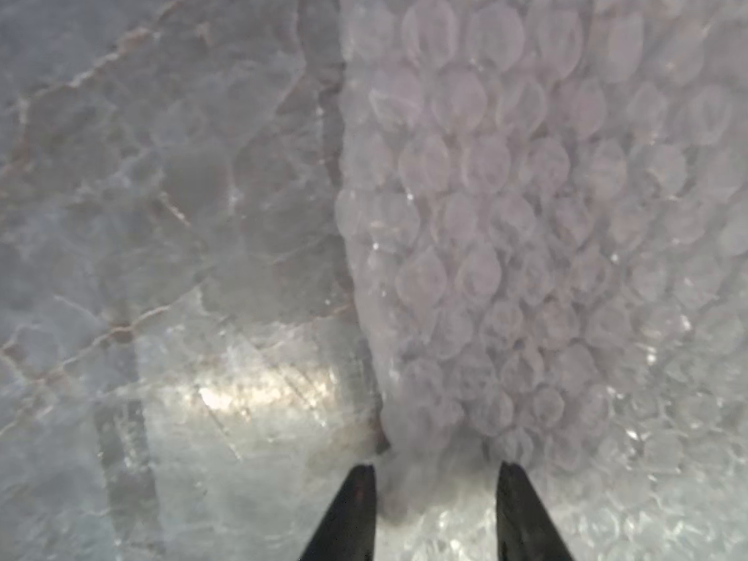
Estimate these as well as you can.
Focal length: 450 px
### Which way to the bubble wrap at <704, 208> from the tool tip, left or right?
right

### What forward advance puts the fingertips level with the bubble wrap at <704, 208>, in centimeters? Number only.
1.8

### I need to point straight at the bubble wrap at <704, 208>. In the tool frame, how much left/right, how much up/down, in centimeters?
right 5.1, then up 5.4

